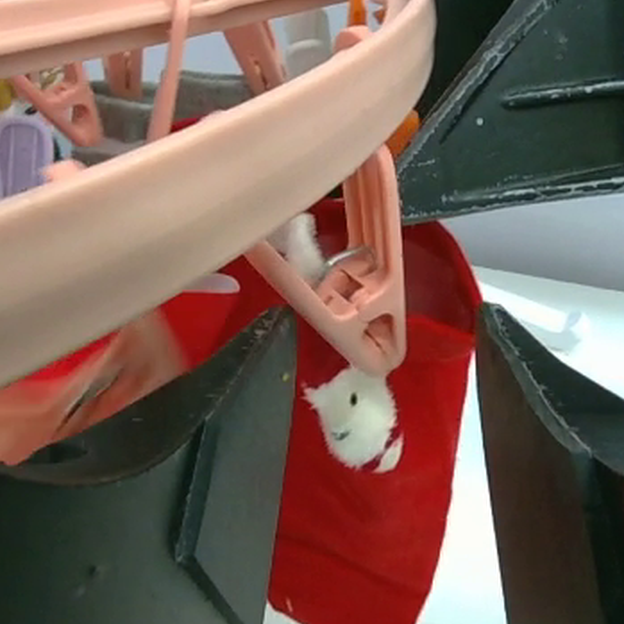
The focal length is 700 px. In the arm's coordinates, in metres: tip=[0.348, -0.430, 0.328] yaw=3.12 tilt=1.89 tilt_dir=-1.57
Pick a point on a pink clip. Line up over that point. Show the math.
Pink clip: pixel (360, 295)
Where the gripper would land: (381, 323)
Gap right in the picture: about -0.005 m
Gap up in the picture: about 0.003 m
Picture right, in the arm's axes = (cos(yaw), sin(yaw)) = (cos(3.12), sin(3.12)) = (-1.000, 0.022)
Picture up, in the arm's axes = (-sin(yaw), cos(yaw)) = (-0.022, -1.000)
Move = gap right * picture right + gap up * picture up = -0.005 * (-1.000, 0.022) + 0.003 * (-0.022, -1.000) = (0.005, -0.003) m
New position = tip + move = (0.348, -0.430) + (0.005, -0.003) = (0.353, -0.433) m
Length of the move = sqrt(0.005^2 + (-0.003)^2) = 0.006 m
Lined up to begin with (within 0.02 m)? 0.006 < 0.02, so yes
